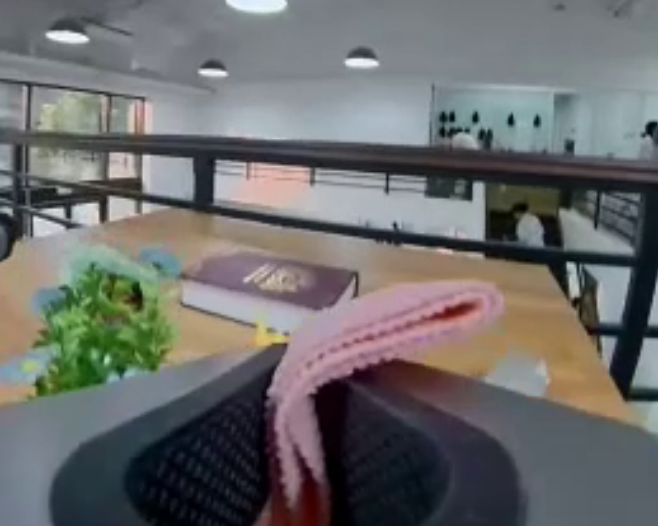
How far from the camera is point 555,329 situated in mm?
521

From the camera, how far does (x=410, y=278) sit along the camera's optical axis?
2.269ft

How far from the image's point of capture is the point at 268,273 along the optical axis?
1.793 feet

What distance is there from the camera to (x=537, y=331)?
0.516m

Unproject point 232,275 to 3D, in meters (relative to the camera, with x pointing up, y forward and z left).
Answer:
(-0.020, 0.527, 0.131)

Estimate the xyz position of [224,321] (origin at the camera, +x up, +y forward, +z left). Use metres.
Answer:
(-0.078, 0.497, 0.132)

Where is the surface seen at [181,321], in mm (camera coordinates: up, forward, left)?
(-79, 480, 184)

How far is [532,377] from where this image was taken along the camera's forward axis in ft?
1.140

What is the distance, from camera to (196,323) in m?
0.480

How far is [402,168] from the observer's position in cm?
91.1

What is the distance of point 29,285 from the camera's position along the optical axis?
1.643 ft

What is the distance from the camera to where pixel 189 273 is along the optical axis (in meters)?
0.519

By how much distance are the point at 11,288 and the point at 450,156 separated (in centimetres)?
89.9
